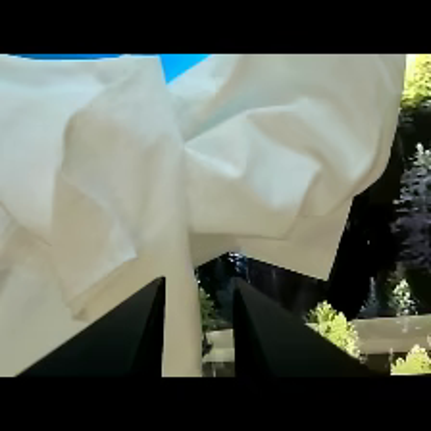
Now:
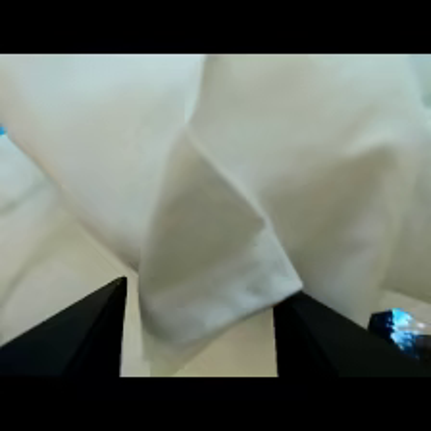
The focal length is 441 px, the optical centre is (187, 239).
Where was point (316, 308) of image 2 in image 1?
on the gripper
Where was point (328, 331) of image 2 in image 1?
on the gripper
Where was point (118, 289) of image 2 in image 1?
on the gripper
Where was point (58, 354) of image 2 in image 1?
on the gripper
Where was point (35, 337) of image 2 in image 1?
on the gripper
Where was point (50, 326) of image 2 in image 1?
on the gripper
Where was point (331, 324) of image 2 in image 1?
on the gripper
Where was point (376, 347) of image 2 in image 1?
on the gripper
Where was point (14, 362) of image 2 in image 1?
on the gripper
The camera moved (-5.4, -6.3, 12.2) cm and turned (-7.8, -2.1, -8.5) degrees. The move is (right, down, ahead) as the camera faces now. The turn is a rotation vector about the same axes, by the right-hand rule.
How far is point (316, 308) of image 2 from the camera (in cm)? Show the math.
Same point in image 1: it moves with the camera, so can't triangulate
Depth by eye ≈ 13.6 cm
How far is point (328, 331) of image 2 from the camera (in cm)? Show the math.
Same point in image 1: it moves with the camera, so can't triangulate
Depth by eye ≈ 12.0 cm
